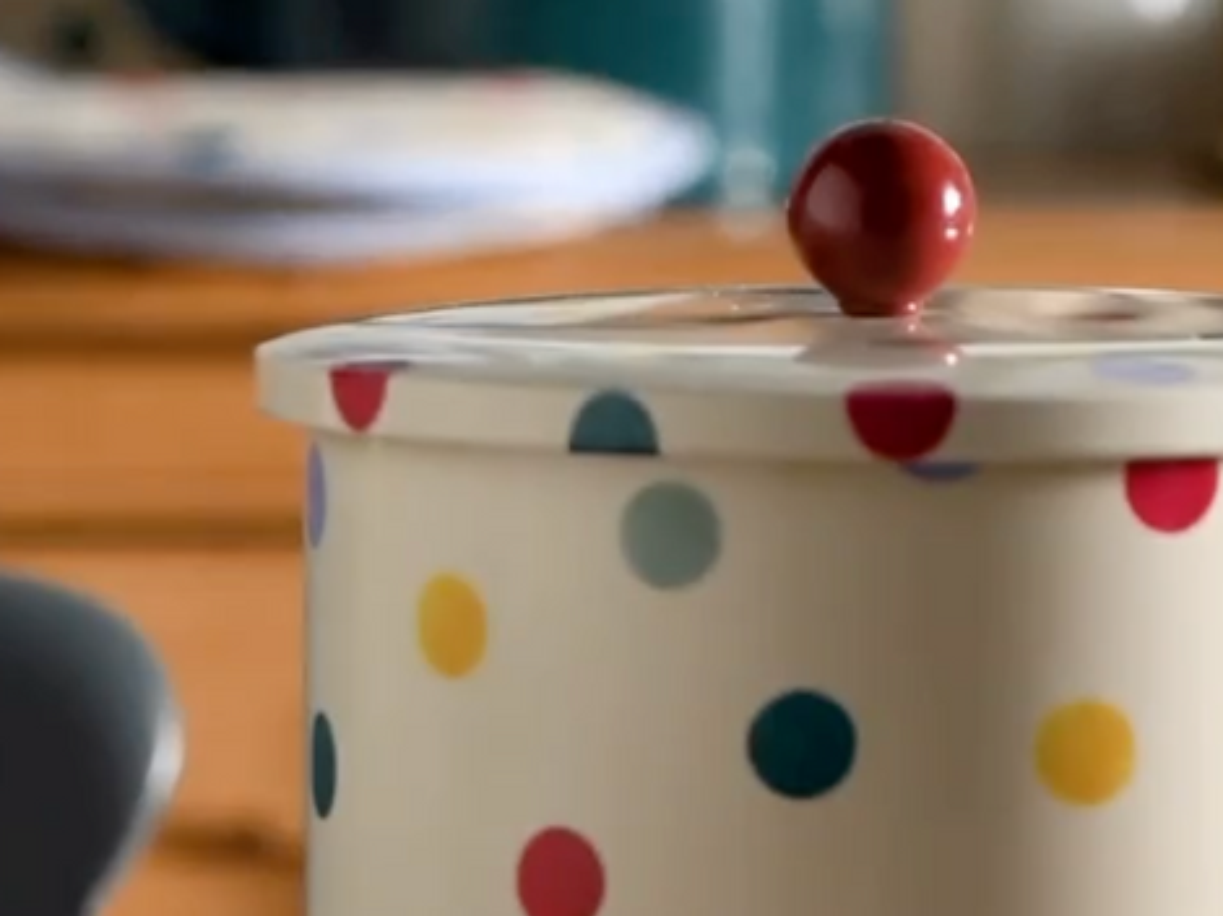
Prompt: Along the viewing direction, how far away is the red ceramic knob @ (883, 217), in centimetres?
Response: 87.1 centimetres

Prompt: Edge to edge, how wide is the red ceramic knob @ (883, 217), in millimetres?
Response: 24 millimetres

